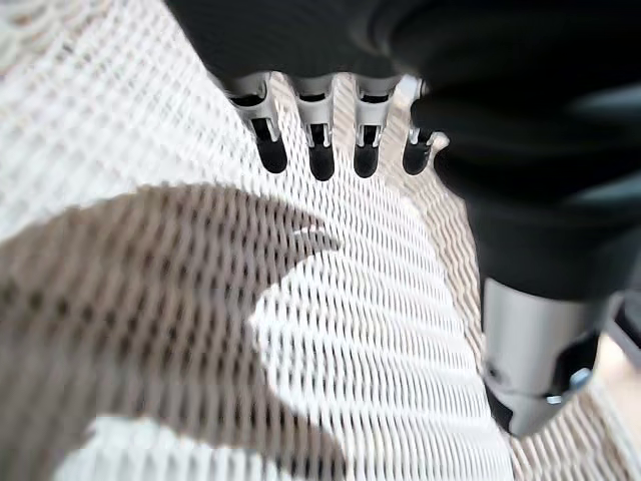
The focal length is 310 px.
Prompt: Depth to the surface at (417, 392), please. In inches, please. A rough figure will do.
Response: 7 in from the camera.

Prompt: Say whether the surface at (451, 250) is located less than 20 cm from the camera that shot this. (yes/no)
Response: No.

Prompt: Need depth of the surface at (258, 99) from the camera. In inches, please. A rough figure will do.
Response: Close to 4 in.

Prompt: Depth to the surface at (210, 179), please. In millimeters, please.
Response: I'd say 158 mm.

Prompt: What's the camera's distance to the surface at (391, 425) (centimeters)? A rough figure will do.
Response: Somewhere near 15 cm.

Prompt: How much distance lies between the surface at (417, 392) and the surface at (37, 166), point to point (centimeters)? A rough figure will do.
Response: Roughly 20 cm in a straight line.

